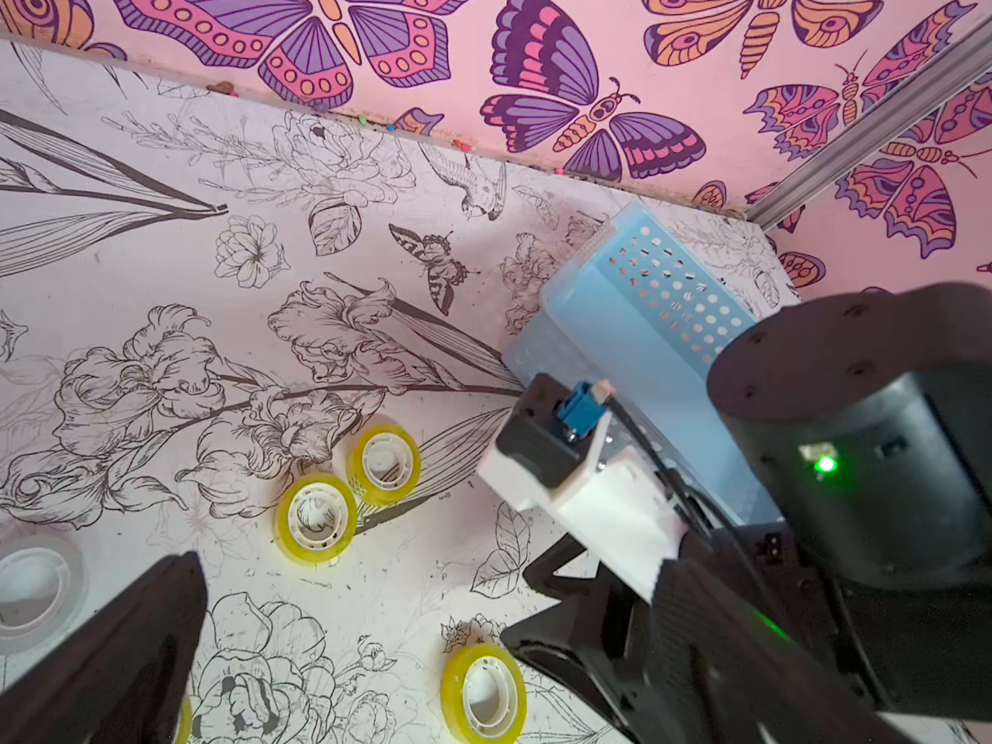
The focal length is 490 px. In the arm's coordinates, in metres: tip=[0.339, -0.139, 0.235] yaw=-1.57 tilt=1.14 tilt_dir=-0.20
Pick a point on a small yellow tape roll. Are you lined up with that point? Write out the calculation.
Small yellow tape roll: pixel (481, 681)
Going straight down, the gripper lands at: (271, 650)
Error right in the image ≈ 0.125 m
Error up in the image ≈ -0.014 m
Image right, in the arm's axes = (cos(yaw), sin(yaw)) = (cos(-1.57), sin(-1.57)) = (0.001, -1.000)
Image up, in the arm's axes = (-sin(yaw), cos(yaw)) = (1.000, 0.001)
Move = error right × image right + error up × image up = 0.125 × (0.001, -1.000) + (-0.014) × (1.000, 0.001) = (-0.014, -0.125) m
Target = tip + move = (0.339, -0.139) + (-0.014, -0.125) = (0.325, -0.264) m
Distance to move = √((-0.014)² + (-0.125)²) = 0.126 m
Lined up (within 0.02 m)? 0.126 ≥ 0.02, so no
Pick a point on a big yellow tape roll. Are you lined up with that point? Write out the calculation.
Big yellow tape roll: pixel (385, 458)
Going straight down, the gripper lands at: (271, 650)
Error right in the image ≈ 0.057 m
Error up in the image ≈ 0.106 m
Image right, in the arm's axes = (cos(yaw), sin(yaw)) = (cos(-1.57), sin(-1.57)) = (0.001, -1.000)
Image up, in the arm's axes = (-sin(yaw), cos(yaw)) = (1.000, 0.001)
Move = error right × image right + error up × image up = 0.057 × (0.001, -1.000) + 0.106 × (1.000, 0.001) = (0.106, -0.057) m
Target = tip + move = (0.339, -0.139) + (0.106, -0.057) = (0.445, -0.196) m
Distance to move = √(0.106² + (-0.057)²) = 0.120 m
Lined up (within 0.02 m)? 0.120 ≥ 0.02, so no
